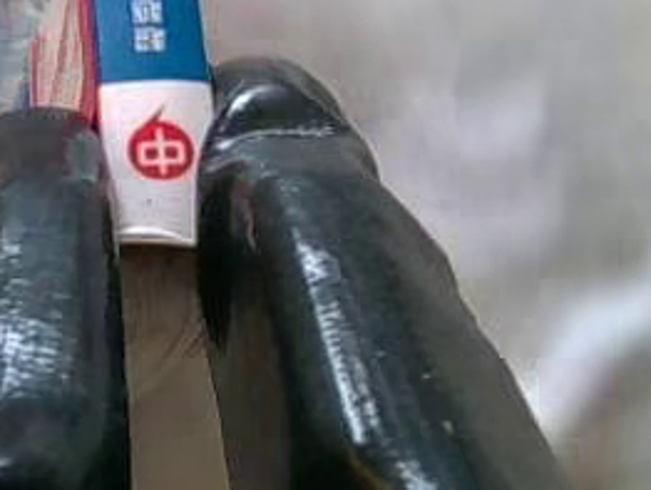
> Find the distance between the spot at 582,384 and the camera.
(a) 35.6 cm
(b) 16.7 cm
b
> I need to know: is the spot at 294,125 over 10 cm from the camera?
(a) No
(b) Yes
a
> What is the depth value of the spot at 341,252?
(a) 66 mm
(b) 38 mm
a
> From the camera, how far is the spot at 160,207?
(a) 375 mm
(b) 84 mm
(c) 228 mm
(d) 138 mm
b
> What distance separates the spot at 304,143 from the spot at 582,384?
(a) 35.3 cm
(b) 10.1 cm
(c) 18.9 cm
b
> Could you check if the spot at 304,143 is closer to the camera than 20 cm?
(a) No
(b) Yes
b
